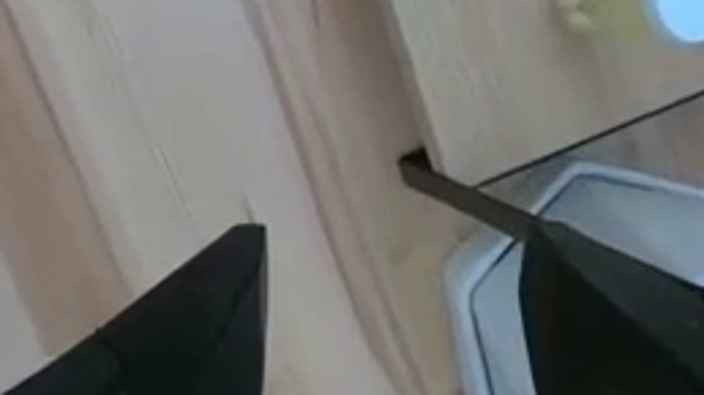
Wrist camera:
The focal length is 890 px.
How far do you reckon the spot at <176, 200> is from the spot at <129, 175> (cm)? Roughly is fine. I get 2 cm.
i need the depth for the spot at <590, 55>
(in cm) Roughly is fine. About 31 cm.
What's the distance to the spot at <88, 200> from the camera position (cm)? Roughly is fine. About 31 cm.
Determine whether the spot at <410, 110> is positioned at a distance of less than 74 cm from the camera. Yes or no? Yes.
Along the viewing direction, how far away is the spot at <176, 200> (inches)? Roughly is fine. Looks like 13 in.
